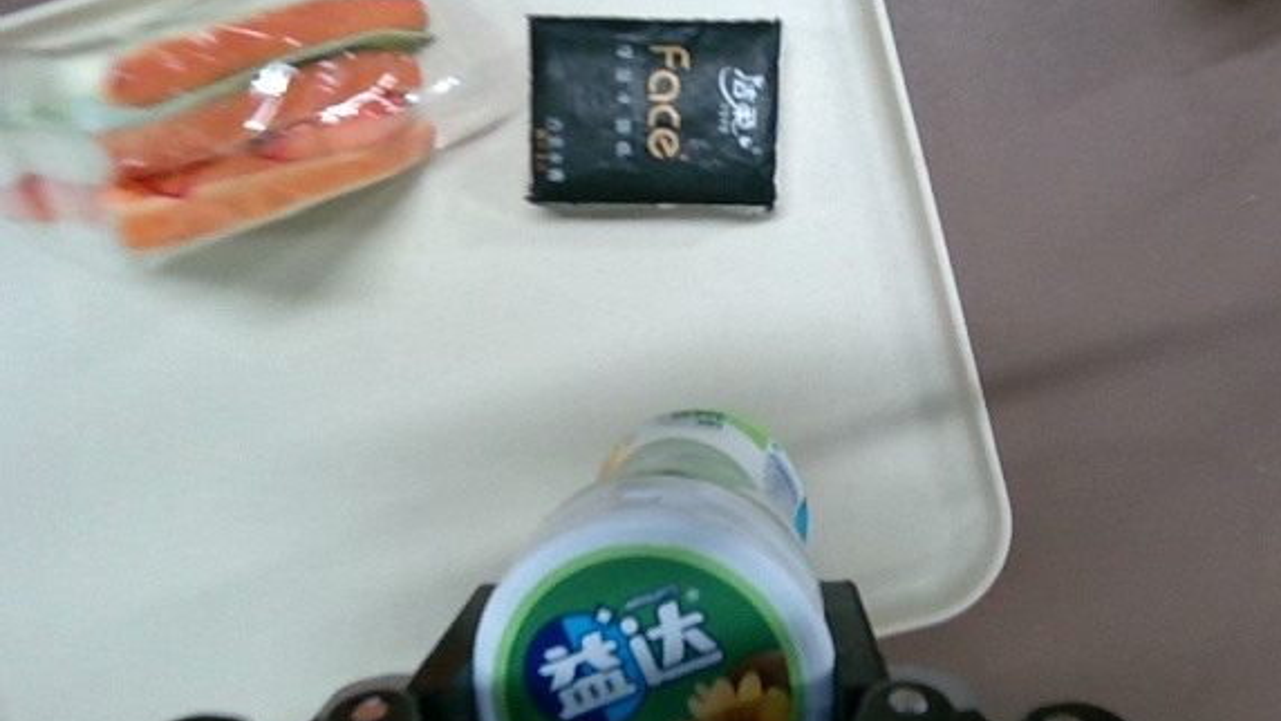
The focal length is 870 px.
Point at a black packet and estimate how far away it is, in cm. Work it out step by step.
Pixel: (655, 110)
Endpoints: (532, 110), (776, 115)
Apparent size = √((776 - 532)² + (115 - 110)²) = 244 px
Actual size ≈ 7.0 cm
Distance = focal length · actual size / apparent size = 870 · 7.0 / 244 = 25.0 cm
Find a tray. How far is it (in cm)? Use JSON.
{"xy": [281, 439], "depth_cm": 29.4}
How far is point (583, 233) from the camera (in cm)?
28.0
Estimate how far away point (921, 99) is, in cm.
27.2
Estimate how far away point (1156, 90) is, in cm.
26.8
